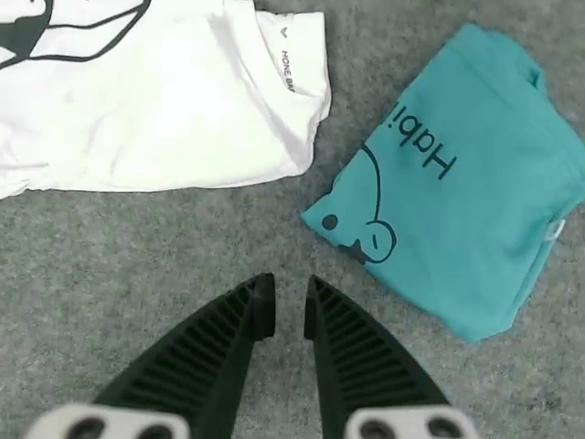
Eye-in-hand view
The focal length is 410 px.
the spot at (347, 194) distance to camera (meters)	0.27
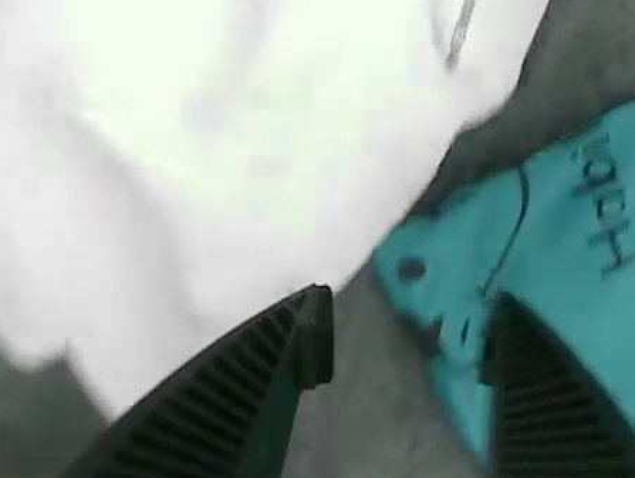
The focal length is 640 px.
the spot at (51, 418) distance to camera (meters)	0.23
